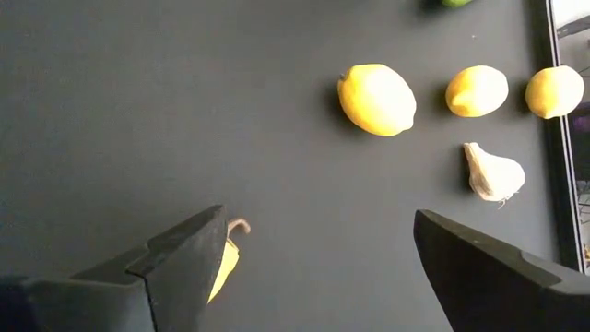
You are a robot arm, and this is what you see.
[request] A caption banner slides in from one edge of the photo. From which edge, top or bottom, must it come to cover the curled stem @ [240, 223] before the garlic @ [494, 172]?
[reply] bottom
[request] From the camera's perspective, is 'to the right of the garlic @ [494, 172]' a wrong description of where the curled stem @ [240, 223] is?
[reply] yes
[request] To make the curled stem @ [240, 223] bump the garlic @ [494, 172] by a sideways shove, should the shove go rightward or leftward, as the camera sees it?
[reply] rightward
